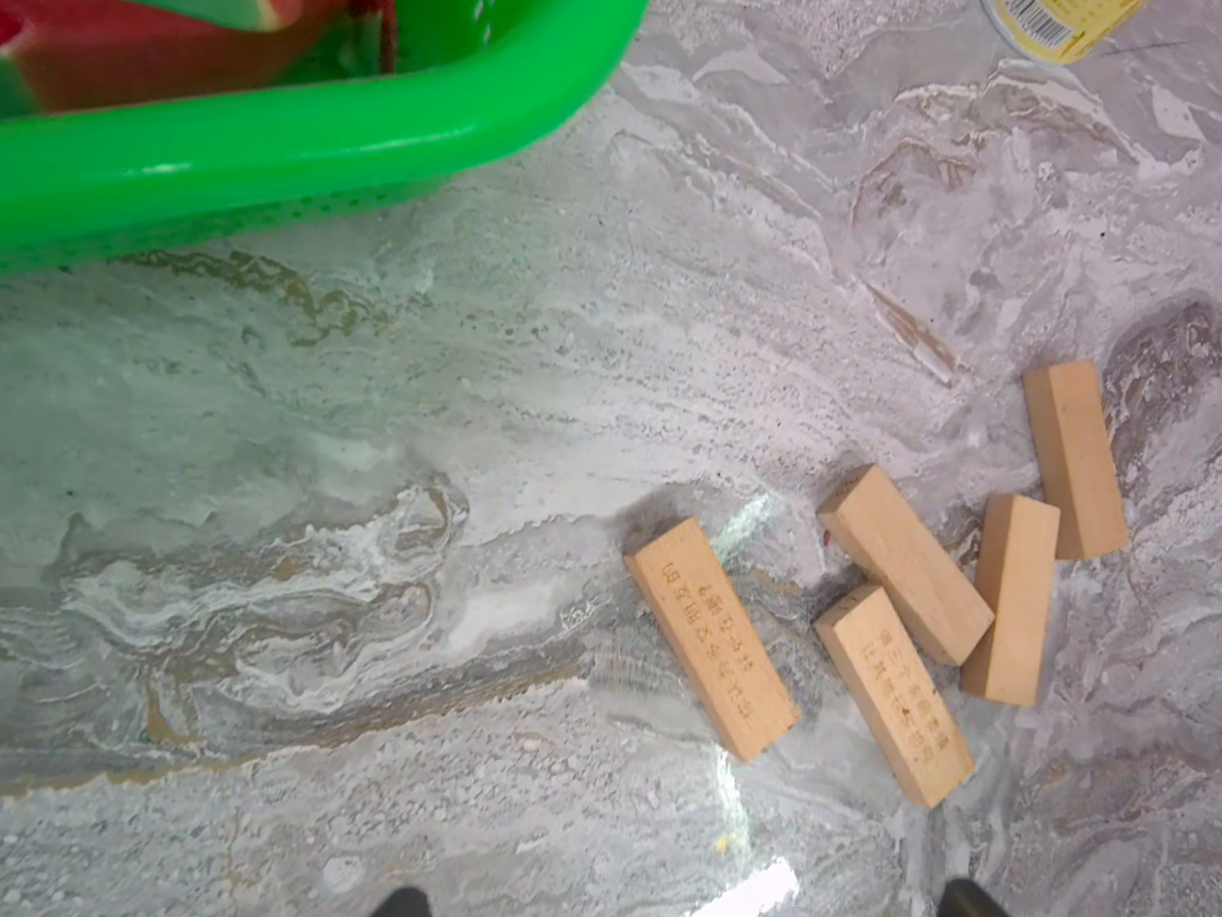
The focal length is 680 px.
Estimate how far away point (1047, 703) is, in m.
0.284
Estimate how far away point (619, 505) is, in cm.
22.8
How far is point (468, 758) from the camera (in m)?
0.208
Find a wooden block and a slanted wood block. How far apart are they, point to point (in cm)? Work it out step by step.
Wooden block: at (866, 635), depth: about 24.1 cm
Slanted wood block: at (1020, 522), depth: about 26.4 cm
Gap across the image: about 7.6 cm
Depth gap = 26.4 - 24.1 = 2.3 cm
Total distance = sqrt(gap across the image^2 + depth gap^2) = sqrt(7.6^2 + 2.3^2) = 7.9 cm
